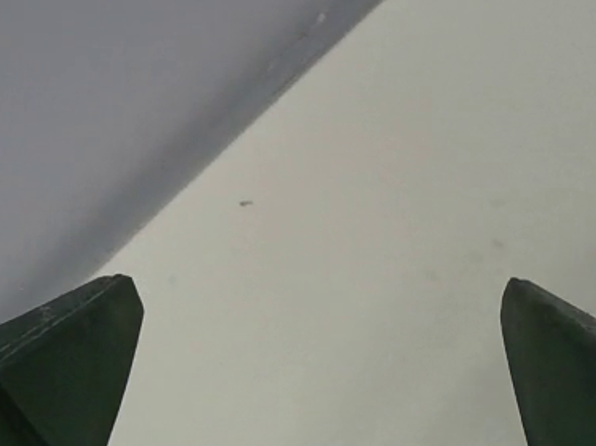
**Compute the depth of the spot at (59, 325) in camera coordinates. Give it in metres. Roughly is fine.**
0.11 metres

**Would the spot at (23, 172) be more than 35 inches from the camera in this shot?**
Nope

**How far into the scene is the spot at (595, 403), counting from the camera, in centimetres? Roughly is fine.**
9 centimetres

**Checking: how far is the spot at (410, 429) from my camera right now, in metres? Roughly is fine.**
0.35 metres

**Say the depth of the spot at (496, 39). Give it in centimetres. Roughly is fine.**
47 centimetres

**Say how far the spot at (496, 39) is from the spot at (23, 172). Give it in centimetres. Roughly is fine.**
40 centimetres

